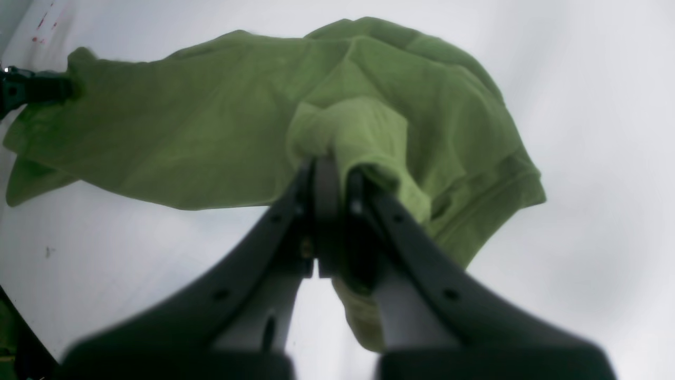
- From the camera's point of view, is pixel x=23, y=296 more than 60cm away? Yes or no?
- no
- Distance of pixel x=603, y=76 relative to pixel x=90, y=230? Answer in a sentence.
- That's roughly 56.0cm.
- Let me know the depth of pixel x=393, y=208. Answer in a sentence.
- That's 8.8cm.
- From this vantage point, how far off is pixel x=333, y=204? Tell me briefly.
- Approximately 9.3cm.
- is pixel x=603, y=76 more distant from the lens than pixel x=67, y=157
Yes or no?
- no
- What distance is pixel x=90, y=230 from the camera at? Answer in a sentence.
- It's about 35.6cm away.
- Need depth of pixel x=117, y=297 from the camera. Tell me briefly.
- Maybe 32.4cm.
